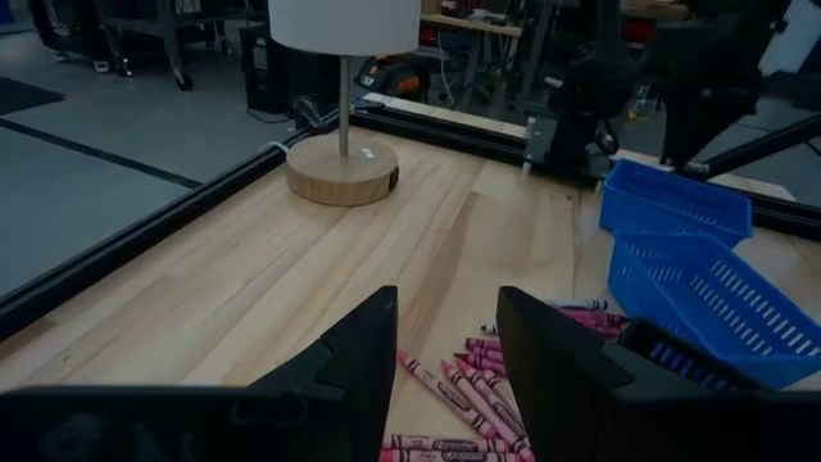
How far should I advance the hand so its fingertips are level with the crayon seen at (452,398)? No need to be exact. It's 0.14 metres.
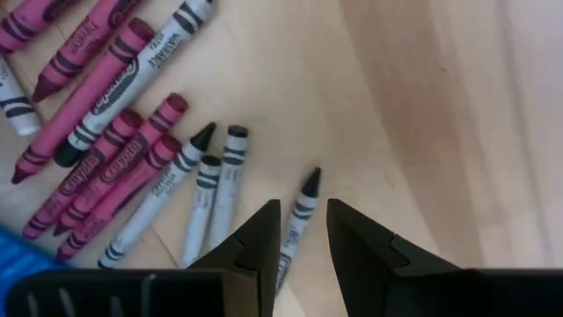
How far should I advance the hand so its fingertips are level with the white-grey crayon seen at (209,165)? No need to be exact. It's 0.01 metres.
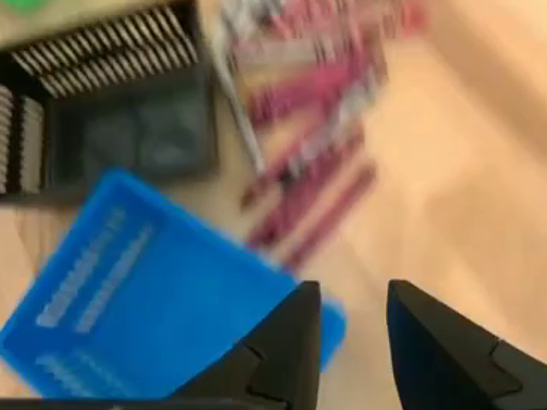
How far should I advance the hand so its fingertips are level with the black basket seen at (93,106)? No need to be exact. It's 0.26 metres.
